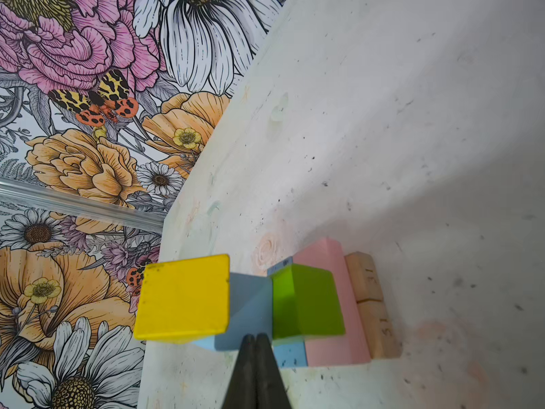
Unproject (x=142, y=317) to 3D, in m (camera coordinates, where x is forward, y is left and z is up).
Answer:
(0.083, 0.051, -0.041)

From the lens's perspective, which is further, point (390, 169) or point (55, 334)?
point (55, 334)

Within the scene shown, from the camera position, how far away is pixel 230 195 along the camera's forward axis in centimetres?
33.4

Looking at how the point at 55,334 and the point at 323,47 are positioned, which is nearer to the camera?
the point at 323,47

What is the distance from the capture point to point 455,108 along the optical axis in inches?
5.03

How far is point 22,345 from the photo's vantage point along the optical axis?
1.442 ft

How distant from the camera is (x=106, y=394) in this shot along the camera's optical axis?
48.4 centimetres

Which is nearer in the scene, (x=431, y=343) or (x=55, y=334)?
(x=431, y=343)

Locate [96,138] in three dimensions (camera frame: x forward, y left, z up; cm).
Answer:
(48.8, 39.3, 13.8)

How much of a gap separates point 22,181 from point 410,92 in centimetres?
84.3

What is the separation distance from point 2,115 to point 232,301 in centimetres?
64.6

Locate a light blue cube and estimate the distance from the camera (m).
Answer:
(250, 307), 0.100 m

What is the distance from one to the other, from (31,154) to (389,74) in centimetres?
72.2

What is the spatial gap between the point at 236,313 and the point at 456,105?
0.476 ft

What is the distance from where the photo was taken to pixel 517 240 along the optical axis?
0.097 meters

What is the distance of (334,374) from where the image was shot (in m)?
0.139

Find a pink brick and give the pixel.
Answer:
(351, 333)

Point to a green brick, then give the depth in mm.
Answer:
(306, 300), 102 mm

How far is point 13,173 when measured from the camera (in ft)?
1.744

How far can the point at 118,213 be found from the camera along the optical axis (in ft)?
2.223
